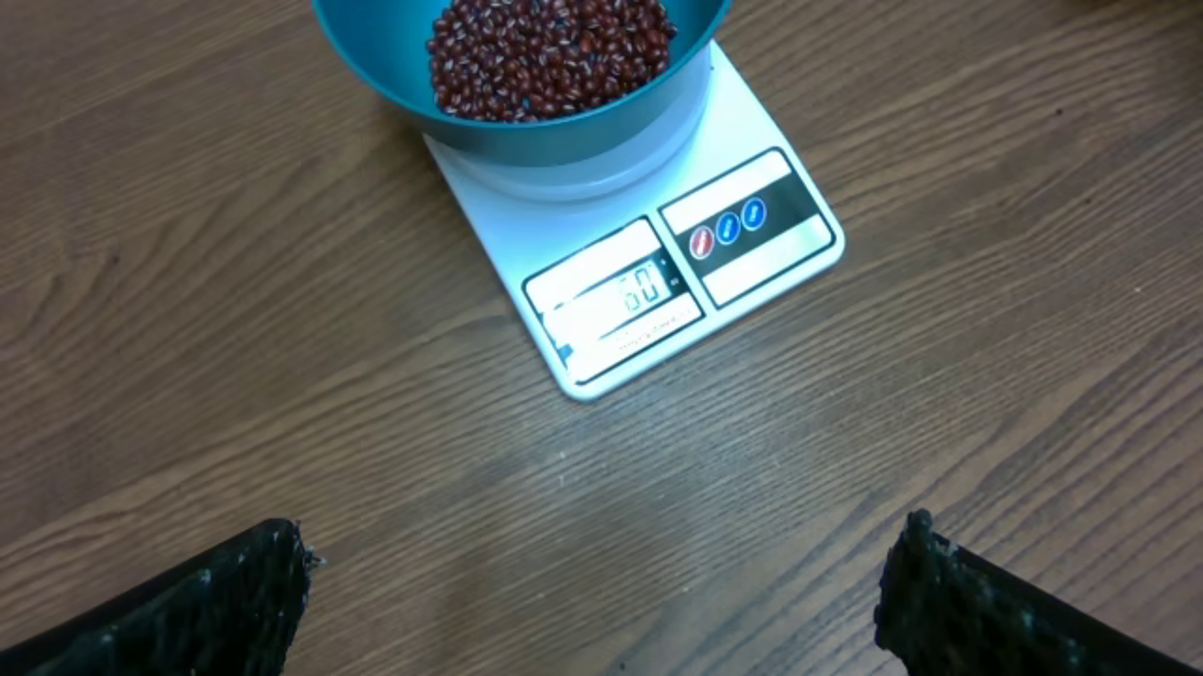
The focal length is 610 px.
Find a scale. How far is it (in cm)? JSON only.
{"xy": [645, 241], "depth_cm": 28.5}
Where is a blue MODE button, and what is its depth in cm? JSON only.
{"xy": [754, 209], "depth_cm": 28.8}
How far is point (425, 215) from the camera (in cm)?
31.5
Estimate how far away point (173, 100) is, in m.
0.34
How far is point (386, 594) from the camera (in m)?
0.27
